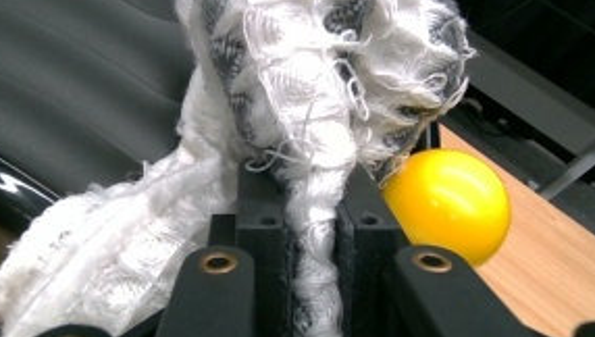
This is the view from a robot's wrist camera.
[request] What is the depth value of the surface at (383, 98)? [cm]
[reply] Around 9.8 centimeters
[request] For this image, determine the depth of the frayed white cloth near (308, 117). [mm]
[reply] Around 85 millimeters
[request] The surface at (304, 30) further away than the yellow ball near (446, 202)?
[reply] No
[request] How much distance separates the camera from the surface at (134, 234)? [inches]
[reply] Around 3.6 inches
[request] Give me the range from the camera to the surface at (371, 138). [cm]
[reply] Around 10.3 centimeters
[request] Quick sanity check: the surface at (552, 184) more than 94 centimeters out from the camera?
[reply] Yes
